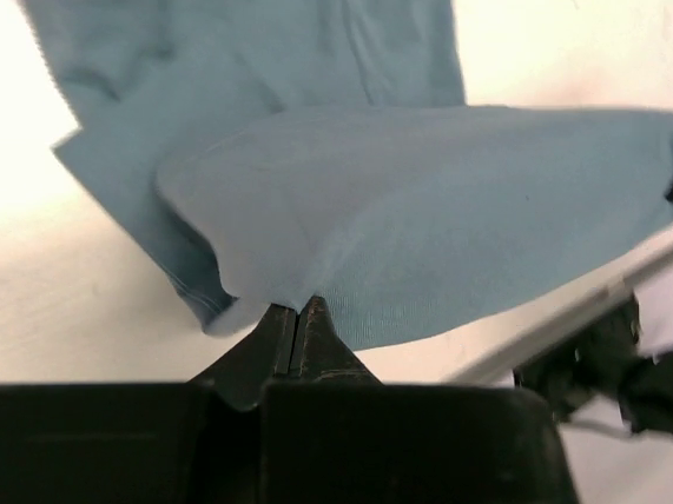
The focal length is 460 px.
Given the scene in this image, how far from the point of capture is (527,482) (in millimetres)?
31

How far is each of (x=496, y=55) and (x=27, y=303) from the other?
392 mm

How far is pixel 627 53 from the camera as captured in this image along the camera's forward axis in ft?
1.53

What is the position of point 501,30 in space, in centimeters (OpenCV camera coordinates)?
(13.7, -18.4, 38.6)

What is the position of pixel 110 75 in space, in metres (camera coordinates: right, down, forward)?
(-0.131, -0.102, 0.261)

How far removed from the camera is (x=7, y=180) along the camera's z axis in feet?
0.81

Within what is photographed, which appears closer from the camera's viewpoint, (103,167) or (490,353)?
(103,167)

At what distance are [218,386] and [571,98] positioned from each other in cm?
46.8

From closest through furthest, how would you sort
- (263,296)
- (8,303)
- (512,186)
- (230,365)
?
(230,365)
(263,296)
(512,186)
(8,303)

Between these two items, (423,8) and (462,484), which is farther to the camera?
(423,8)

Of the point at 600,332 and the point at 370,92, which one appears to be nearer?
the point at 370,92

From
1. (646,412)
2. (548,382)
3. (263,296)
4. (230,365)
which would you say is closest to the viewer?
(230,365)

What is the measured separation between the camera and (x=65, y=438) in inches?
1.24

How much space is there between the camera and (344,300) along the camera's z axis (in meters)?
0.15

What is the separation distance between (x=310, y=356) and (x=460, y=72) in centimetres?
34.4

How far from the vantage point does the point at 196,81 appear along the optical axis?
0.28 metres

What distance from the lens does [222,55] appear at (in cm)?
28.8

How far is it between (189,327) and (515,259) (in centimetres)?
22.2

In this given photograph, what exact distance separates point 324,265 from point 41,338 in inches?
8.76

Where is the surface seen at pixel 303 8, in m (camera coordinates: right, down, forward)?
(-0.022, -0.162, 0.306)

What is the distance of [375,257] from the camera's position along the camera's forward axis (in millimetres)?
155

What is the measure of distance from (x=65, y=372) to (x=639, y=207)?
329 millimetres

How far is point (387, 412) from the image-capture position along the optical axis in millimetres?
33
